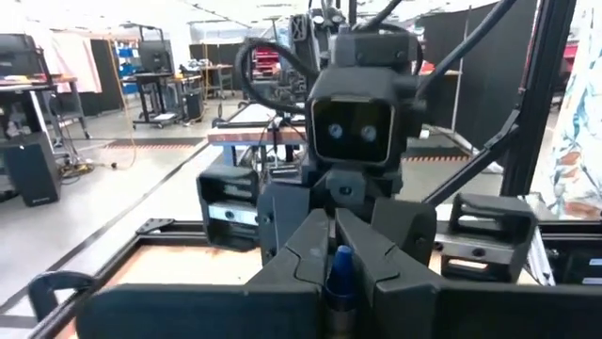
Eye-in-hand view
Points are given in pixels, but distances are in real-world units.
How much distance lies between the spot at x=27, y=247 and the spot at x=444, y=242, point to point?
2.99 metres
Report the depth value at the spot at x=226, y=144.
1.63 metres
Depth to the spot at x=507, y=126, please.
0.51 metres
From this vantage point, how far off is the spot at x=320, y=238?
0.08 metres
Say how far the spot at x=507, y=126 is from the spot at x=226, y=144.
1.35 metres
Depth reading at the spot at x=27, y=247?
2.22 metres
